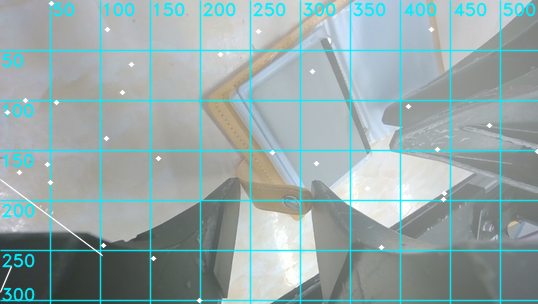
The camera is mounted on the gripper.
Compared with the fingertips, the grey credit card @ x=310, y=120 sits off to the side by 2.1 cm right.
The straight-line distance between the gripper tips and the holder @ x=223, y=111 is 4.9 cm.
